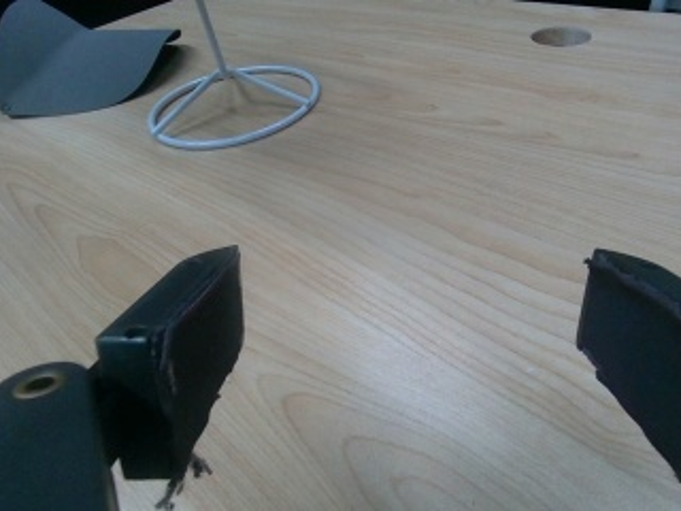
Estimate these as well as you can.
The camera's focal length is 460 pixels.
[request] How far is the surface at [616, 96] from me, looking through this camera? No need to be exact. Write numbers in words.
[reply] Three hundred five millimetres.
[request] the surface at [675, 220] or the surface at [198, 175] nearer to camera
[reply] The surface at [675, 220].
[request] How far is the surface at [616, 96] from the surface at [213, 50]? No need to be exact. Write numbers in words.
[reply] Three hundred sixteen millimetres.
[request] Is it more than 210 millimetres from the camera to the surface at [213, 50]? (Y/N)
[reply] Y.
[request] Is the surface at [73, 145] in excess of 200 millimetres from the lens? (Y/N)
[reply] Y.
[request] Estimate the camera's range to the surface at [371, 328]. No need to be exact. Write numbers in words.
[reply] One hundred ninety-four millimetres.
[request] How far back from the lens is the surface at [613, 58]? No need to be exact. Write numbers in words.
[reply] Three hundred forty-nine millimetres.
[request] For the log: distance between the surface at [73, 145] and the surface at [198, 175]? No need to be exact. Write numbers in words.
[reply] One hundred thirty-two millimetres.
